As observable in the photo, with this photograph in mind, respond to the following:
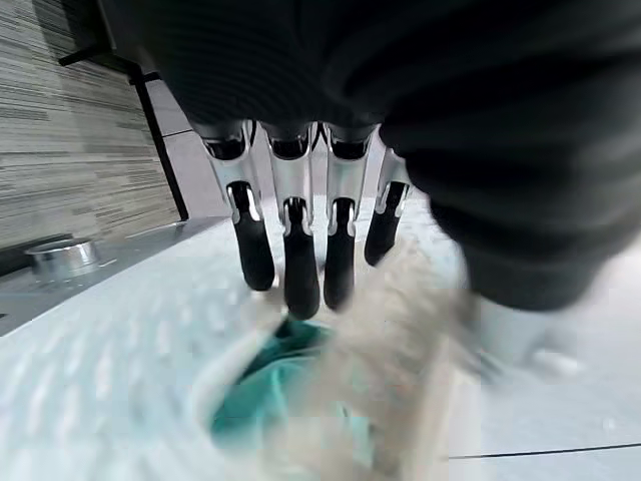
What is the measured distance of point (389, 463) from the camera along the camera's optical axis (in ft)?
0.512

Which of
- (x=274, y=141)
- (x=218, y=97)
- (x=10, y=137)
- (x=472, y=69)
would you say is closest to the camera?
(x=472, y=69)

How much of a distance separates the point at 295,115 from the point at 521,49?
0.140ft

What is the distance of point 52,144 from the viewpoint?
1.040 metres

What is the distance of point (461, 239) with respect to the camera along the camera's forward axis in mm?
62

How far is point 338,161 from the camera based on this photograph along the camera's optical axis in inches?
4.93

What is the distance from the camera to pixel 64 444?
161mm

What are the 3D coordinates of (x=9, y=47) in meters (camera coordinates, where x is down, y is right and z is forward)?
(-0.643, -0.953, 0.912)

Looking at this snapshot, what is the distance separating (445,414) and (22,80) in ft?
4.668

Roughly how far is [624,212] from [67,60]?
1.615 metres

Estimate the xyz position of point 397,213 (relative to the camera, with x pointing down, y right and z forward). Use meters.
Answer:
(-0.021, 0.033, 0.144)

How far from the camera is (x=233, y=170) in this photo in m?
0.118

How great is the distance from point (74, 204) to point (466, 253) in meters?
1.400

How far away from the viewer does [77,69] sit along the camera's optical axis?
1.157 meters

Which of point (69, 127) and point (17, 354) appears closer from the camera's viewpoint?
point (17, 354)

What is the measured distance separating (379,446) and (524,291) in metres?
0.135

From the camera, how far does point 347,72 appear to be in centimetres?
5.0

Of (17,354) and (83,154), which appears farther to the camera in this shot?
(83,154)

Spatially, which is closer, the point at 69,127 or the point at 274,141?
the point at 274,141

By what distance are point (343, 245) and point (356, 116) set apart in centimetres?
7.6

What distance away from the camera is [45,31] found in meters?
1.033

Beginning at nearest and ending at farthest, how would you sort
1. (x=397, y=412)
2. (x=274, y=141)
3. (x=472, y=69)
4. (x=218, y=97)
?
(x=472, y=69) < (x=218, y=97) < (x=274, y=141) < (x=397, y=412)

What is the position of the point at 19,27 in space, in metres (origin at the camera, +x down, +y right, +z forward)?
(-0.728, -0.956, 0.942)
